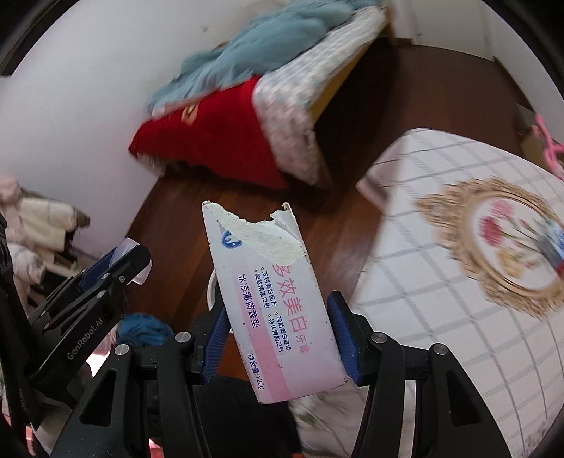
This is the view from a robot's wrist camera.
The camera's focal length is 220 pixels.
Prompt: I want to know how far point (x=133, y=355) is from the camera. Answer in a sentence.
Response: It's roughly 62 mm from the lens.

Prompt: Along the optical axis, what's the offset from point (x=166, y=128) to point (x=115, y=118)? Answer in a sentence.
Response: Depth difference is 175 mm.

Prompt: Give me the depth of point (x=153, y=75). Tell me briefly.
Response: 1158 mm, roughly.

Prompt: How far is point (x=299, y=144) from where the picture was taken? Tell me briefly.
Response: Somewhere near 571 mm.

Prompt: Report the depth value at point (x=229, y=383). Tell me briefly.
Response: Close to 321 mm.

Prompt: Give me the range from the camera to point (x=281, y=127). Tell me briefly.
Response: Roughly 555 mm from the viewpoint.

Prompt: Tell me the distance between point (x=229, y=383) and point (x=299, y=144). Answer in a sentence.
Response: That's roughly 601 mm.

